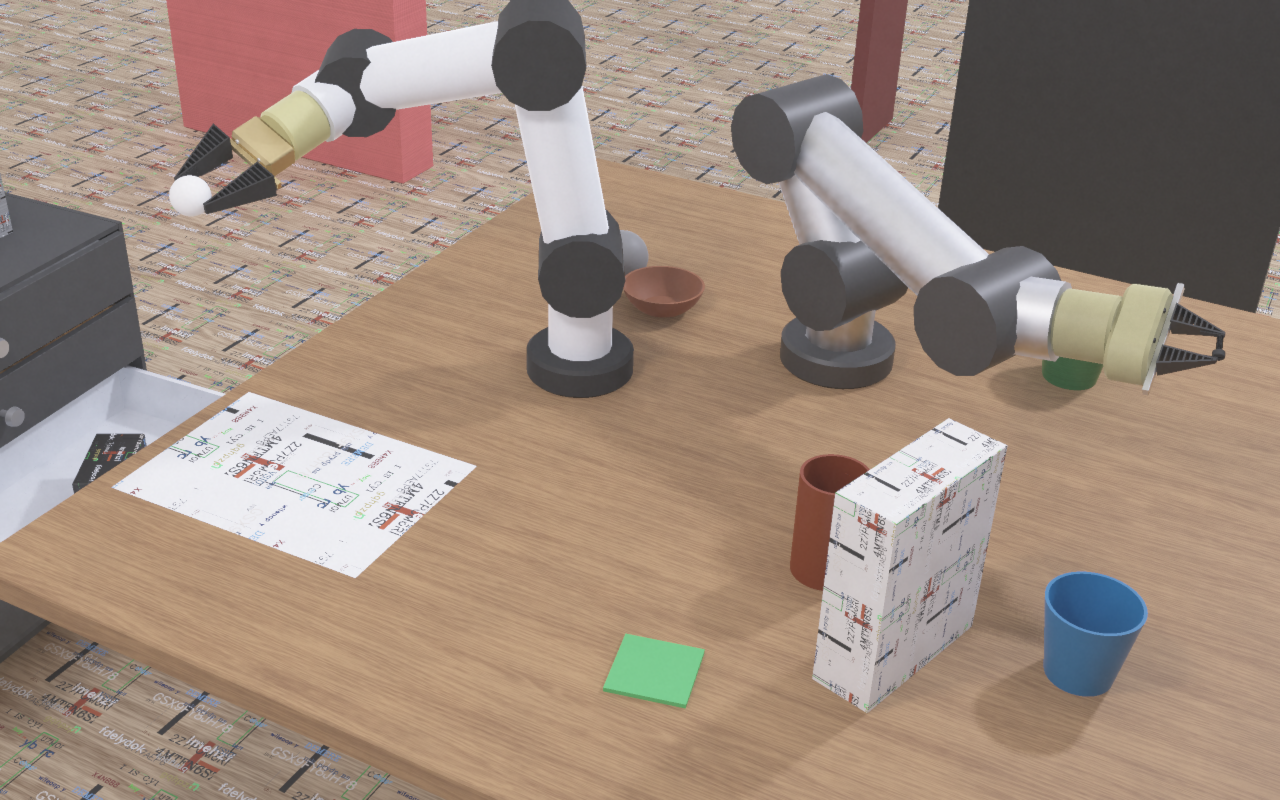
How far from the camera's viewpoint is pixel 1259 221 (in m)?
2.72

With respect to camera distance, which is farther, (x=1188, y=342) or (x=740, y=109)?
(x=1188, y=342)

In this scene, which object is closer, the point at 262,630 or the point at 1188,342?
the point at 262,630

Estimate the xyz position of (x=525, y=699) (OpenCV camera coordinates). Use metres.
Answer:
(-0.096, 0.251, 1.221)

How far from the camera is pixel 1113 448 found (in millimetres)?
1577

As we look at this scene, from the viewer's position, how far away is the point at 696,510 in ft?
4.78

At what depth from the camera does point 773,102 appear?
5.182 feet

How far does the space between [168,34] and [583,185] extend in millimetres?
3459

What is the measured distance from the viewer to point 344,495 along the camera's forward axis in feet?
4.79

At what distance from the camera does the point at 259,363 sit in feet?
9.40

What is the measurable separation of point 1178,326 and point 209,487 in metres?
0.95

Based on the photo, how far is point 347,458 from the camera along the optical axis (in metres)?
1.51

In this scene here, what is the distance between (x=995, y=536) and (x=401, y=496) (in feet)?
1.94

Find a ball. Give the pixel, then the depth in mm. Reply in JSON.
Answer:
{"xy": [189, 195], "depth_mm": 1522}

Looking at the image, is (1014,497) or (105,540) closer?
(105,540)

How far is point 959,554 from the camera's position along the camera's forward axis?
1230mm

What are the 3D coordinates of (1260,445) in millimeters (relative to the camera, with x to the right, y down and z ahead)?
(677, 50, 1592)

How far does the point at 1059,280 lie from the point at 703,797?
2.043ft
